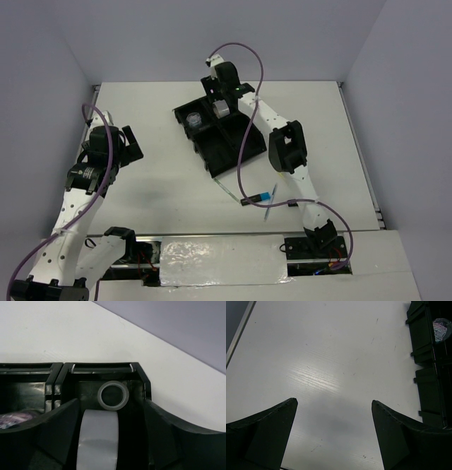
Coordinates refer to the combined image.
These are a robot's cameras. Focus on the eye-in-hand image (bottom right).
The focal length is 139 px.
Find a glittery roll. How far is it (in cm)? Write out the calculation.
Pixel: (441, 329)
Endpoints: (441, 318), (444, 340)
Size in pixels = √((444 - 441)² + (340 - 318)²) = 22 px
True size ≈ 5.2 cm
Distance from the camera = focal length · true size / size in pixels = 139 · 5.2 / 22 = 32.9 cm
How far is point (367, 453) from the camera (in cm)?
35.1
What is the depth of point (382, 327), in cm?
36.8
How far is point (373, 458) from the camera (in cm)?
35.3
